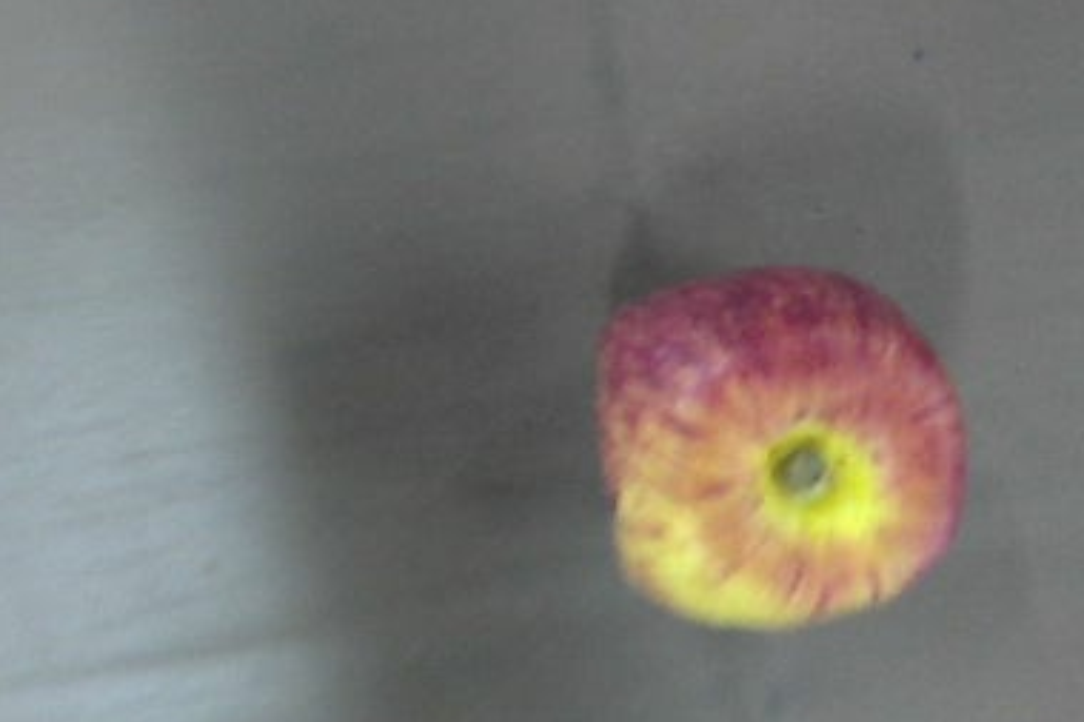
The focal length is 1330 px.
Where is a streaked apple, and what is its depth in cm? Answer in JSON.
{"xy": [777, 412], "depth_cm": 20.8}
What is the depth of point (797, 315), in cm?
20.9
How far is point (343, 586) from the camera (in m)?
0.237
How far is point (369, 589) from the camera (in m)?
0.237
